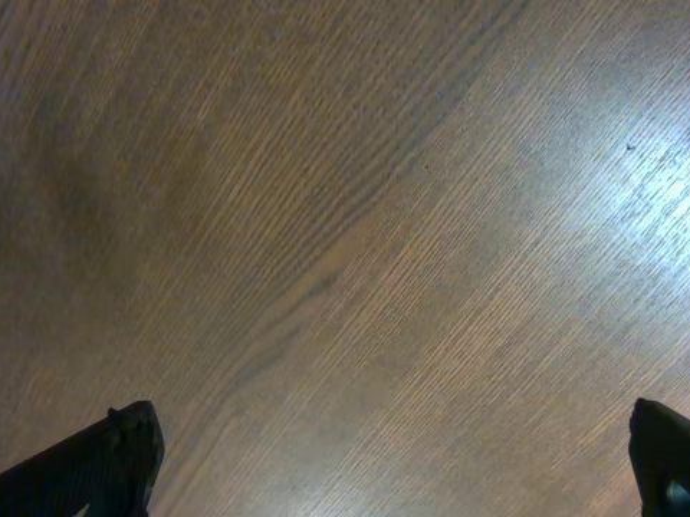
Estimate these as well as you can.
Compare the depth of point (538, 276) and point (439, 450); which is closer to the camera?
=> Point (538, 276).
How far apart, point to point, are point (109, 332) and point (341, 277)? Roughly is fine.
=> 128mm.
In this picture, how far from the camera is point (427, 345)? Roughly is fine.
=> 254mm.
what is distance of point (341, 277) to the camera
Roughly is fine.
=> 244mm.
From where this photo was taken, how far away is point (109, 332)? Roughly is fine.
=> 259mm.
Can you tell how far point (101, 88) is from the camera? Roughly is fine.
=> 220mm.
